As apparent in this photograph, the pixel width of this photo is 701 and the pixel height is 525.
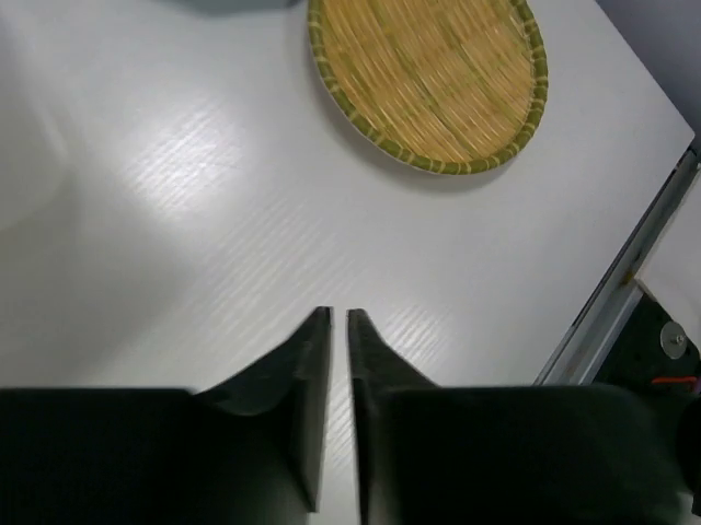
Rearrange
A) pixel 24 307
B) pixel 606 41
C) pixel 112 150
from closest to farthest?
pixel 24 307 → pixel 112 150 → pixel 606 41

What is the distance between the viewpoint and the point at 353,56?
266mm

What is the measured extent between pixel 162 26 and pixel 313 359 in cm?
23.6

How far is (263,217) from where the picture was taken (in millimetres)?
248

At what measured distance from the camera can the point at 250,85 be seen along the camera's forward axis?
0.833ft

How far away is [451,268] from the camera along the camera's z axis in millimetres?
286

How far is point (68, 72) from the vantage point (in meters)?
0.221

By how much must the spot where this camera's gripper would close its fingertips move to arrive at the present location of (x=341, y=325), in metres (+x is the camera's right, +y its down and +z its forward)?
(-0.002, 0.018, 0.106)

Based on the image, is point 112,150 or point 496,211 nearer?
point 112,150

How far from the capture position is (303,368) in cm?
9.1

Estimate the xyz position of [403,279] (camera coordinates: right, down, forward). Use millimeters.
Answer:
(32, 7, 273)

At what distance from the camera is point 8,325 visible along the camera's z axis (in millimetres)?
200

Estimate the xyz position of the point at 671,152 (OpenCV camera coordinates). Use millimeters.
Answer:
(284, -104, 378)

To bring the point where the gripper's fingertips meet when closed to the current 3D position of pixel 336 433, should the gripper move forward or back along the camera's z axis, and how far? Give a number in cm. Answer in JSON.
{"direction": "back", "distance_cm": 10.4}

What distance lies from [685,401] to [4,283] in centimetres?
38.3

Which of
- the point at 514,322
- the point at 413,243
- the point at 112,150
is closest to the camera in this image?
the point at 112,150

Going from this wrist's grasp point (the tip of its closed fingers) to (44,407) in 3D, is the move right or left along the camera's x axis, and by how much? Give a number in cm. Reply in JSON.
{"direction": "left", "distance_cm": 1.8}

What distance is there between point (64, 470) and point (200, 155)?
0.763 ft

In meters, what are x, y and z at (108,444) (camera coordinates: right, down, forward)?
(-0.018, 0.013, 0.031)

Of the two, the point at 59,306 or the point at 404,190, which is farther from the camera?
the point at 404,190

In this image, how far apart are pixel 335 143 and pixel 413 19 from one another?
0.108 m

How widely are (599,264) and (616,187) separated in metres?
0.069

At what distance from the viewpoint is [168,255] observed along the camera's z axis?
228 mm

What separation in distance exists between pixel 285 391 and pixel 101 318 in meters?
0.178

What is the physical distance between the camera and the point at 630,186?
13.96 inches

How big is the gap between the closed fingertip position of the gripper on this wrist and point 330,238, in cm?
11.6

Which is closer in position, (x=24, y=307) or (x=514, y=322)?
(x=24, y=307)
